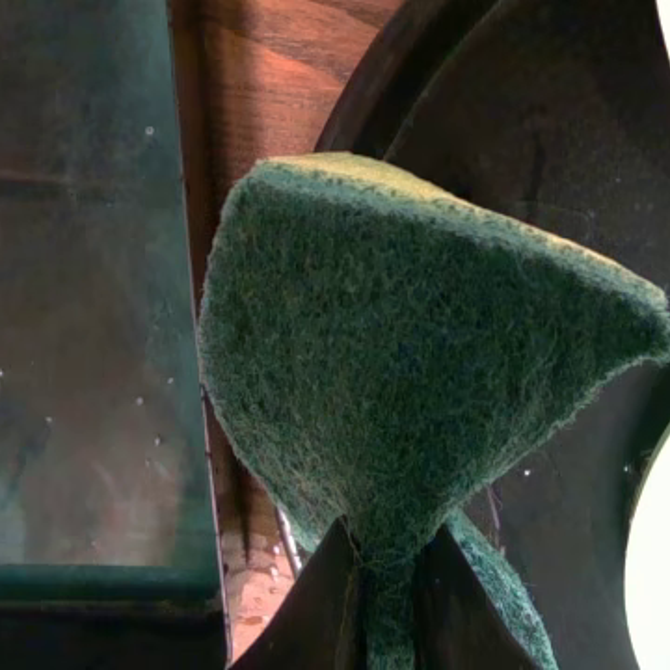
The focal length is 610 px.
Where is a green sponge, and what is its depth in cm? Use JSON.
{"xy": [417, 328], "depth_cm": 8.0}
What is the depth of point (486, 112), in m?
0.18
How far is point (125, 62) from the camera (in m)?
0.18
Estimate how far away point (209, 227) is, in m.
0.19
